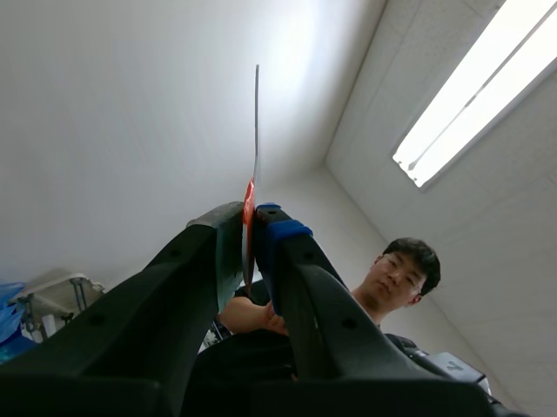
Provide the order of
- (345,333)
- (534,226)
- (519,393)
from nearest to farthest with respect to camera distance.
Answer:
(345,333), (534,226), (519,393)

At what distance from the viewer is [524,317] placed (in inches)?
66.65

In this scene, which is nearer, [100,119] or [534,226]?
[100,119]

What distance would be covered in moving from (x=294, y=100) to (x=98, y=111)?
0.922 m

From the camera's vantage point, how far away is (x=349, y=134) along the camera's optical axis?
84.86 inches

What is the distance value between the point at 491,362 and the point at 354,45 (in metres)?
2.046

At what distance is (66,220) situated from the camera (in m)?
1.502

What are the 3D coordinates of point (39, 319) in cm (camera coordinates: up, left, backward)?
(-60.6, 131.0, -180.0)

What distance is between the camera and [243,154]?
1879 millimetres

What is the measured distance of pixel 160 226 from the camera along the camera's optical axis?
2.001m

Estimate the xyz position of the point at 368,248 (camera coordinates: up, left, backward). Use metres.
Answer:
(-0.296, -0.602, -2.425)

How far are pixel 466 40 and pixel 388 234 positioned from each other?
137.2cm

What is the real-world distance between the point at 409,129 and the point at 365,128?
1.097 ft

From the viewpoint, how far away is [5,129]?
1.021m

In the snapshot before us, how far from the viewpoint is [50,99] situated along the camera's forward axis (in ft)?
3.368

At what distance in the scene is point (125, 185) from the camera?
1543 mm

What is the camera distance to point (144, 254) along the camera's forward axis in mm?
2164

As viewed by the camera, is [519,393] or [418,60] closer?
[418,60]

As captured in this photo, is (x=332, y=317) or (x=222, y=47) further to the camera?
(x=222, y=47)

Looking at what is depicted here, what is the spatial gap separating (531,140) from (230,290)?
1474mm

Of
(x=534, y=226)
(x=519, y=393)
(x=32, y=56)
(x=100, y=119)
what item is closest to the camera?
(x=32, y=56)

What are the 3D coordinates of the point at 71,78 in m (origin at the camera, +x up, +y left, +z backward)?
(0.386, 0.638, -1.011)

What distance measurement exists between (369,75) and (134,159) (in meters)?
1.225
